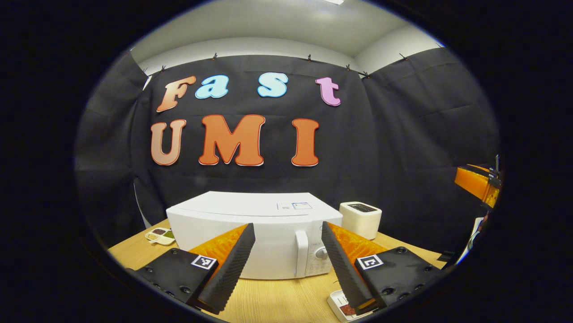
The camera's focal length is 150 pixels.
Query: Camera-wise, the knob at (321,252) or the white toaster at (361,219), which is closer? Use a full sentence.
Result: From the camera's viewpoint, the closer of the knob at (321,252) and the white toaster at (361,219) is the knob.
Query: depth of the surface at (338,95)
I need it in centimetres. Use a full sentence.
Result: In camera coordinates, the surface at (338,95) has a depth of 87.9cm.
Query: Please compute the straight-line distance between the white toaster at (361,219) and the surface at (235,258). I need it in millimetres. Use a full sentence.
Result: The 3D distance between the white toaster at (361,219) and the surface at (235,258) comes to 513mm.
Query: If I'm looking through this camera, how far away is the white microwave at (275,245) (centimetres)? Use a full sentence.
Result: The white microwave at (275,245) has a depth from the camera of 24.2cm.
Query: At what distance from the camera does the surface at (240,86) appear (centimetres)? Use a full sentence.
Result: Along the camera's viewing axis, the surface at (240,86) is 73.7cm out.
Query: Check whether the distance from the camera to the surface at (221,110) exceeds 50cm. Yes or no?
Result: Yes.
